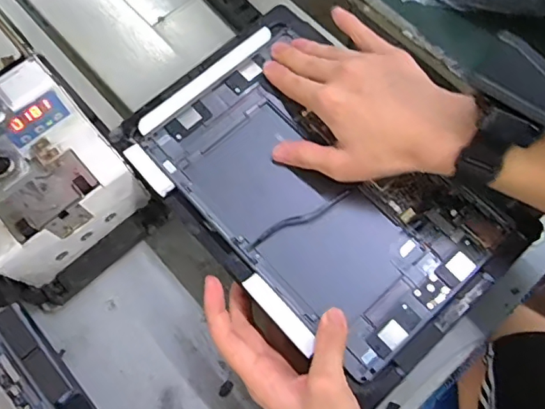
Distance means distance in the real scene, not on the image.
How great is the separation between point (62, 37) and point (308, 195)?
0.339 meters

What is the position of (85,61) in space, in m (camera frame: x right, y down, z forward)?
(-0.193, -0.148, 0.531)

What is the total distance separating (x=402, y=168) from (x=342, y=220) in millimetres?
67

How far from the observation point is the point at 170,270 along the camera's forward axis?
464 mm

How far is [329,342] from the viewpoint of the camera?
0.338m

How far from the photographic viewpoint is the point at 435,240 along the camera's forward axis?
1.236 ft

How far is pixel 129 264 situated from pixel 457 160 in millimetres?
303

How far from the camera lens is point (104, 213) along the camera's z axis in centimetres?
43.5

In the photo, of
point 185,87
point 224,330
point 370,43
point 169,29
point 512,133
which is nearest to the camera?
point 512,133

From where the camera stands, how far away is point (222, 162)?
1.351 ft

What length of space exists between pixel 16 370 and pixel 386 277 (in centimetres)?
27.0

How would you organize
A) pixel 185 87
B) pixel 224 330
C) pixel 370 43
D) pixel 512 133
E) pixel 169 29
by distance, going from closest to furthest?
1. pixel 512 133
2. pixel 224 330
3. pixel 370 43
4. pixel 185 87
5. pixel 169 29

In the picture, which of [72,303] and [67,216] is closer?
[67,216]

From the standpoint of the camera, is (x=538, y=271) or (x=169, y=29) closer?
(x=538, y=271)

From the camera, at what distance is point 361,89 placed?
13.84 inches

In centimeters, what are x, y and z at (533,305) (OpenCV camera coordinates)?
(31.2, 12.1, 59.1)

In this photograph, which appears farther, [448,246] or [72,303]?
[72,303]

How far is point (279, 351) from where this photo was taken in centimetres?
37.6

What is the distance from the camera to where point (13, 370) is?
0.358 m

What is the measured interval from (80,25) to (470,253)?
1.511ft

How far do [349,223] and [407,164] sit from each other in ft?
0.231

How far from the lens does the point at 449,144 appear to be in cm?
32.2

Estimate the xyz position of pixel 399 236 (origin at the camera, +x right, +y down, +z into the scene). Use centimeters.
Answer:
(9.7, 2.4, 38.1)
